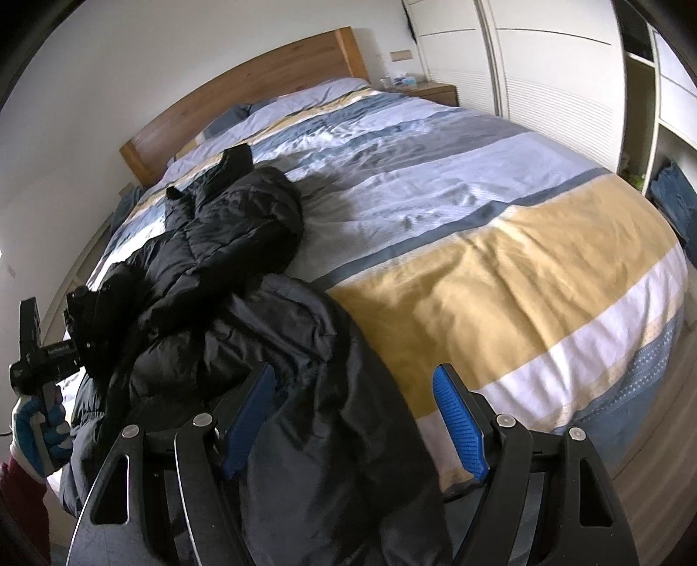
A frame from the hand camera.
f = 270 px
The wooden headboard at (243, 96) and the nightstand at (435, 91) sit about 126.8 cm from each other.
The striped bed at (500, 261) and the black puffer jacket at (226, 244) sit about 31.2 cm from each other.
Point (249, 410) and point (373, 503) sit about 10.1 cm from each other.
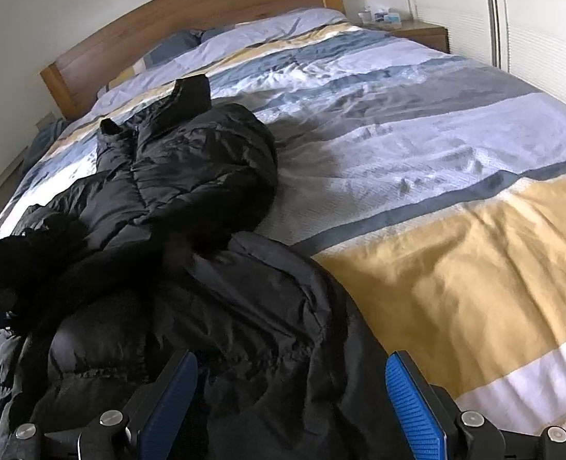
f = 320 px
Point (360, 53) and point (149, 372) sit about 93.6 cm from each other.
Point (349, 392) and point (60, 64) sit about 221.0 cm from each other.
Point (103, 207) and point (99, 378) sit about 19.1 cm from each other.
